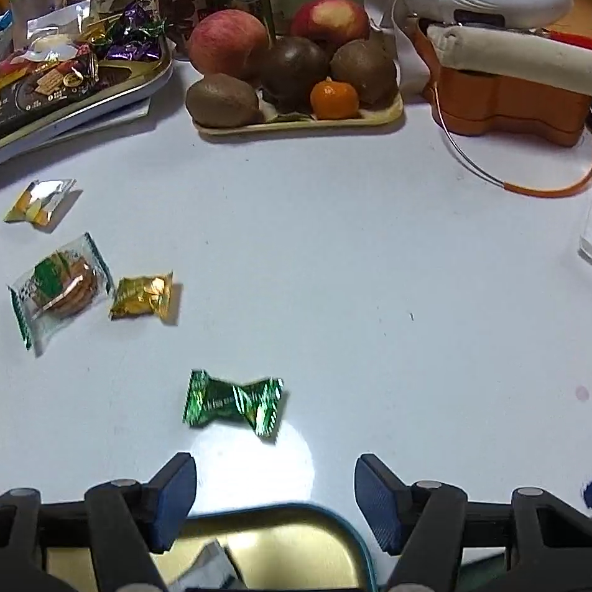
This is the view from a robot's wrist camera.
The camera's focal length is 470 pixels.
Going by the image alone, is the orange case at column 510, row 97 on the right or the left of the gold tin tray at column 293, row 549? Answer: right
Destination is the white packet at column 209, row 571. Moving the orange case at column 510, row 97 there: closer to the camera or farther from the camera? Answer: closer
Which way across the photo must the yellow packet at column 41, row 203 be dragged so that it reaches the white packet at column 209, row 571? Answer right or left. Answer: right
